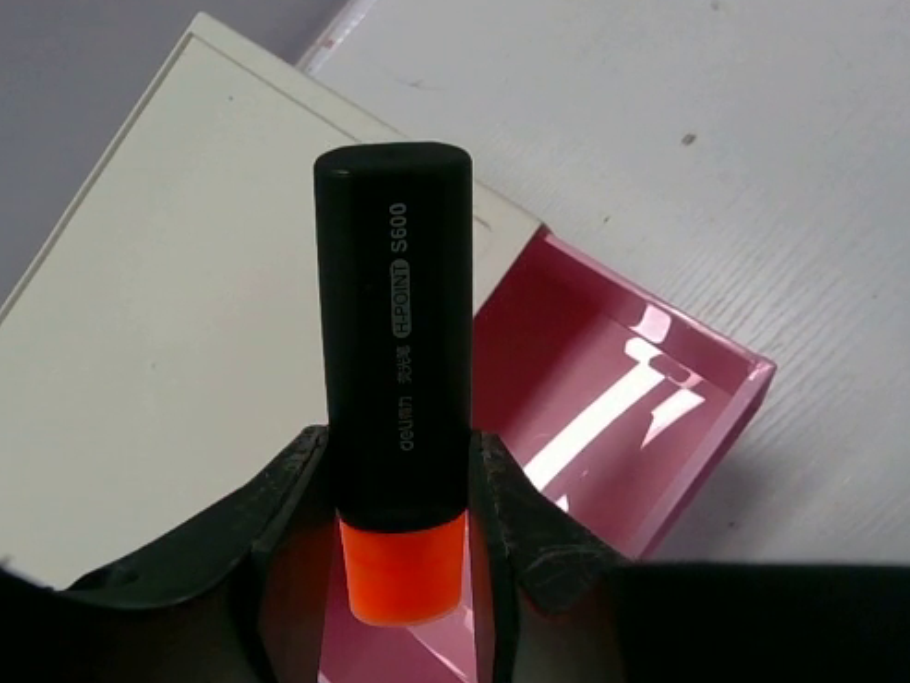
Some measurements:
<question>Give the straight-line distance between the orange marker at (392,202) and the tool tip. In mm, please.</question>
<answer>54 mm in a straight line.</answer>
